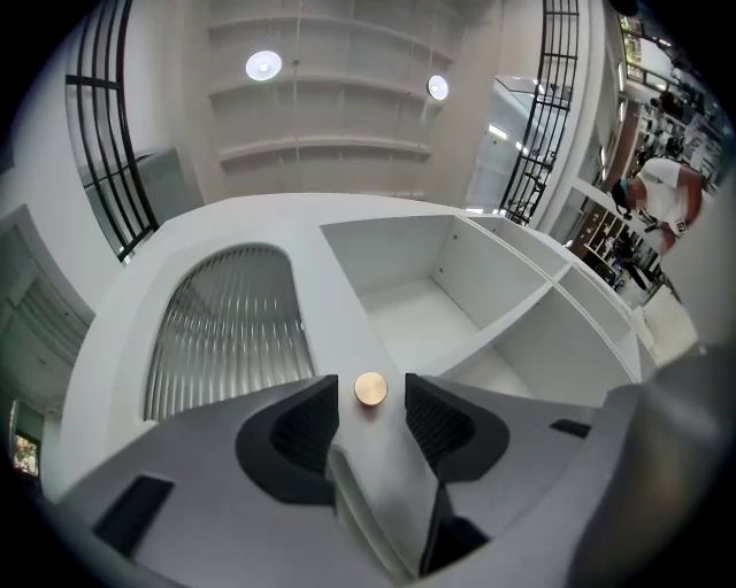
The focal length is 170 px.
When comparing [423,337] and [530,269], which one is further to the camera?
[423,337]

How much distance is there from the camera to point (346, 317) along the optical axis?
161 millimetres

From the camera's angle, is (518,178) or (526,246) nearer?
(526,246)

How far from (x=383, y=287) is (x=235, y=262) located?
40.0 centimetres

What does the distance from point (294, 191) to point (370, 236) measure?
410.2cm

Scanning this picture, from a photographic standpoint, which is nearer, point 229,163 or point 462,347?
point 462,347

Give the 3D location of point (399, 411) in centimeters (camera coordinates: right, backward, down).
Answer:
(2.0, -10.7, 8.3)

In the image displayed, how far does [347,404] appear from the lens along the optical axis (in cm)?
10.7

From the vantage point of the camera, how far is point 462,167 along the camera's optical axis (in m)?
3.669

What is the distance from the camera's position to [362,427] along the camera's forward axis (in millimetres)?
98

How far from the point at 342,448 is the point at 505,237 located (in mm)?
789

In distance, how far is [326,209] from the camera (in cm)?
101.6

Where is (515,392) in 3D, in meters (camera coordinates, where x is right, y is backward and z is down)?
(0.372, -0.336, 0.257)

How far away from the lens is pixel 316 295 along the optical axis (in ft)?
0.579

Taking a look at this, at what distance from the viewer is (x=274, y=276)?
0.205m

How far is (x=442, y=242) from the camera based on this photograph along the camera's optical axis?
20.22 inches

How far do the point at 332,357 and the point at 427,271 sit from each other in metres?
0.516

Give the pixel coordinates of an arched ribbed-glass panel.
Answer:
(229, 334)

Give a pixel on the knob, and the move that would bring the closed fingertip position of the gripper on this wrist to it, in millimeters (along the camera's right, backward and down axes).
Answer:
[372, 388], offset (-8, 11, 6)
